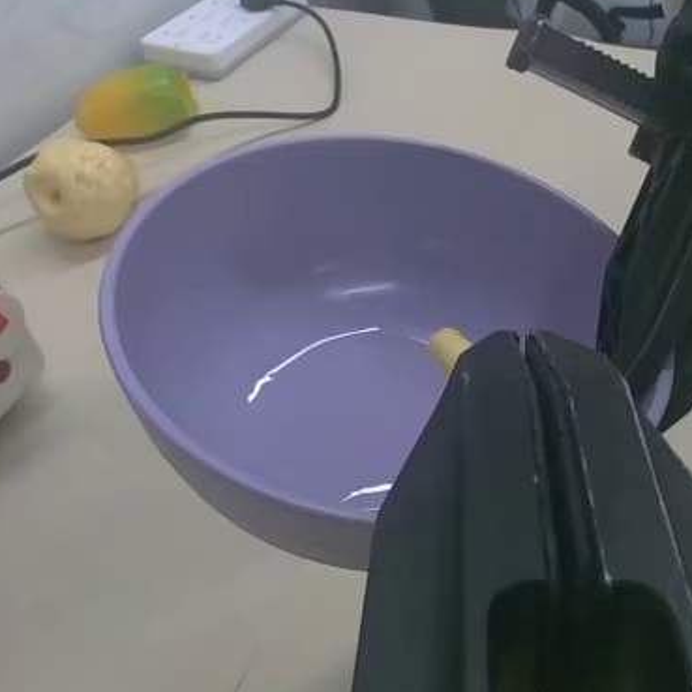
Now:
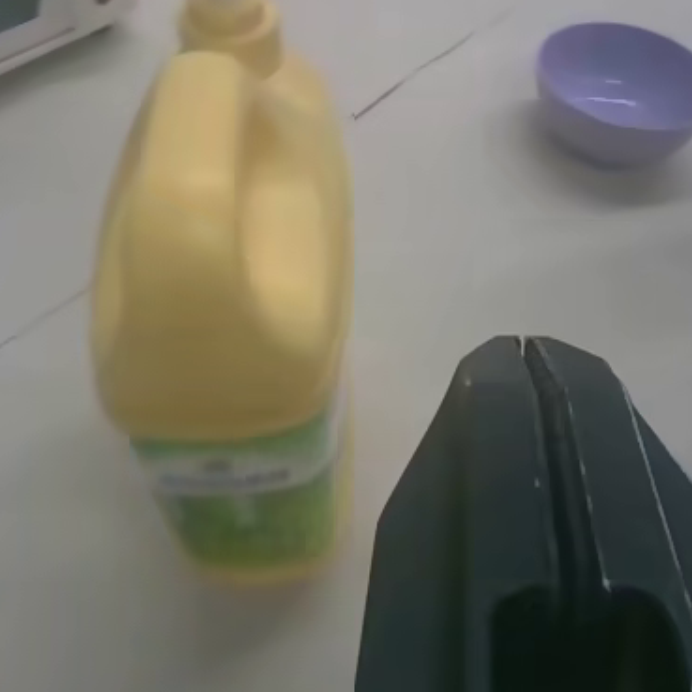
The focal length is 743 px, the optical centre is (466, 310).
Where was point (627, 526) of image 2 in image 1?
on the gripper
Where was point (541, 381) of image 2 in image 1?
on the gripper
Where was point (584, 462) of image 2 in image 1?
on the gripper
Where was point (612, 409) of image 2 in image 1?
on the gripper
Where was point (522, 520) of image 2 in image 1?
on the gripper
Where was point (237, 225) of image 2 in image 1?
out of view
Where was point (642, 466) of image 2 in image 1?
on the gripper
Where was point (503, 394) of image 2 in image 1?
on the gripper
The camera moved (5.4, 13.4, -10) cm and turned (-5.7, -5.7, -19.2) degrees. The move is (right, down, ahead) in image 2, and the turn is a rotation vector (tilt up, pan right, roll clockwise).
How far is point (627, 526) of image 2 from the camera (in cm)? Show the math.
In image 1: it moves with the camera, so can't triangulate
Estimated depth ~ 6.1 cm
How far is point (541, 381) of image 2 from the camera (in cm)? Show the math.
In image 1: it moves with the camera, so can't triangulate
Estimated depth ~ 7.8 cm
